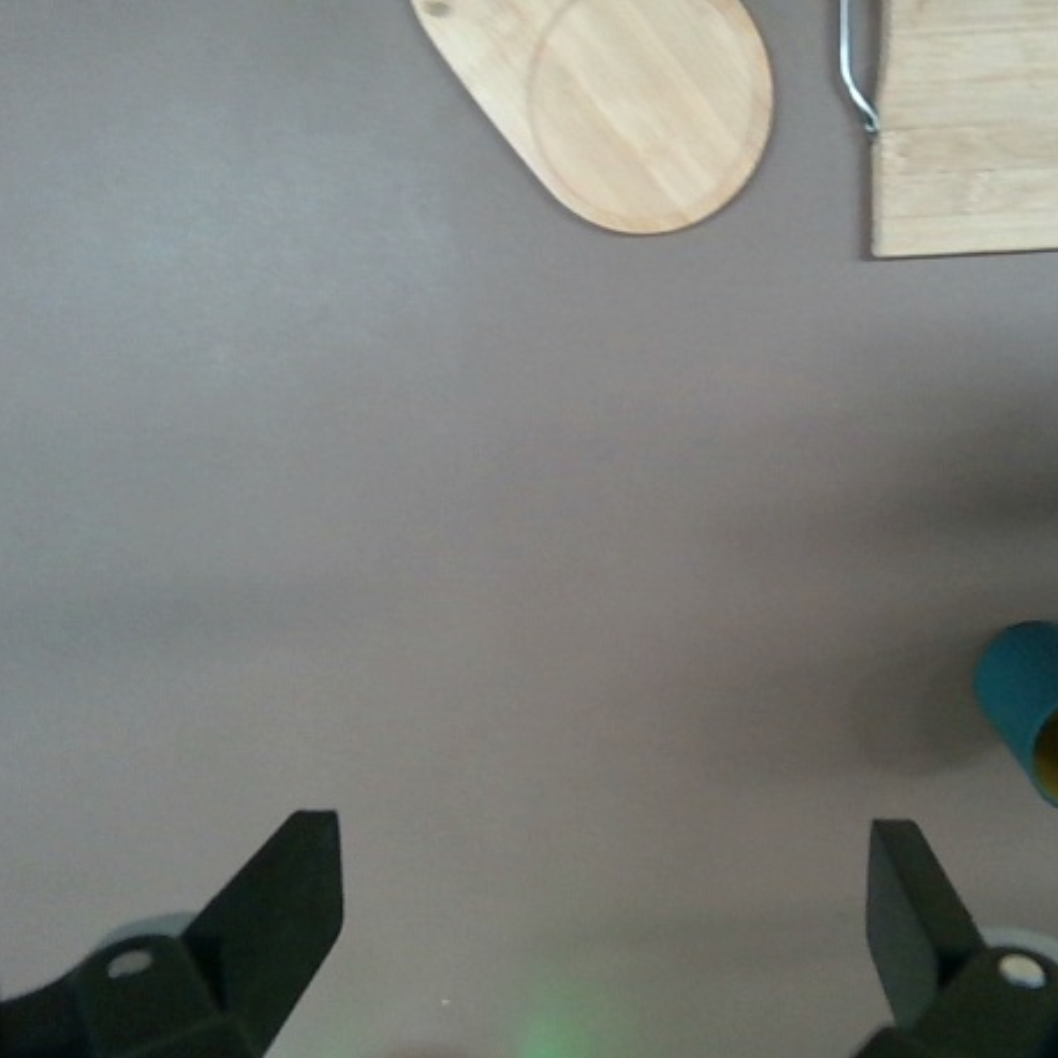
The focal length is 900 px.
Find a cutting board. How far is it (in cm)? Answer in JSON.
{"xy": [621, 77], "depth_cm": 47.1}
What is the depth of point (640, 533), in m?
0.548
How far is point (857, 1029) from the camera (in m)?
0.650
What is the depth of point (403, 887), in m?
0.611
